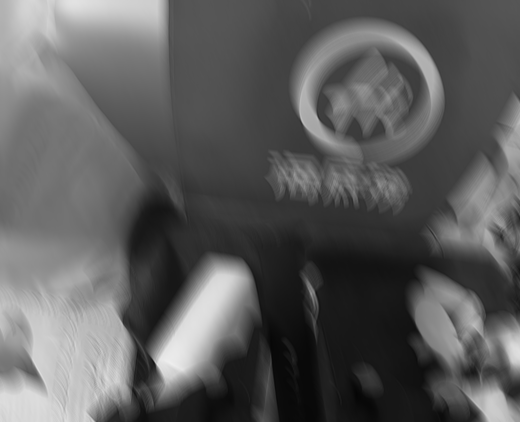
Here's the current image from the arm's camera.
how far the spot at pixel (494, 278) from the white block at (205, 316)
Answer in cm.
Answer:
27.6
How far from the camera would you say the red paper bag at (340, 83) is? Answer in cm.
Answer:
13.9
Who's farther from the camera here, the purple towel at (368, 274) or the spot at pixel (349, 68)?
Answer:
purple towel at (368, 274)
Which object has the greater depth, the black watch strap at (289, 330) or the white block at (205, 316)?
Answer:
white block
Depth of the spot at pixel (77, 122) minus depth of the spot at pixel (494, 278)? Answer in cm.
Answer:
-6.9
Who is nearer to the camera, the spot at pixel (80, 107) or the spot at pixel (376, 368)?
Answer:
spot at pixel (80, 107)
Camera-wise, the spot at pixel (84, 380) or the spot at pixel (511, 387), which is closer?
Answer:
spot at pixel (511, 387)
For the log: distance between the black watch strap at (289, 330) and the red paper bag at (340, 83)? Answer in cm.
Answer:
12.7
